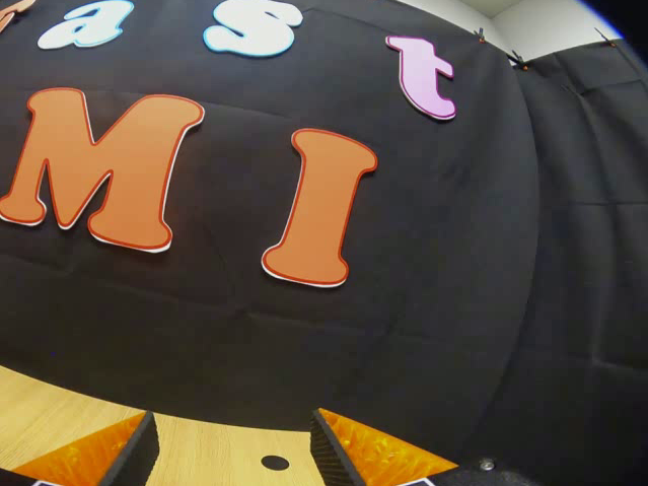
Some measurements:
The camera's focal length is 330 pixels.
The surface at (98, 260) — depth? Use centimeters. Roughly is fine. 44
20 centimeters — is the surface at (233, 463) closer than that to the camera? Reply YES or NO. NO
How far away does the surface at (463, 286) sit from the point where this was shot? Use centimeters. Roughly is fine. 66
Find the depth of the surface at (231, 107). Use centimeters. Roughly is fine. 51
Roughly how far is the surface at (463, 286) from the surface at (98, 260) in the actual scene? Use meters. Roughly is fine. 0.70
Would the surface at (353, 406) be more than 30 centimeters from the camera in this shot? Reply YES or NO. YES
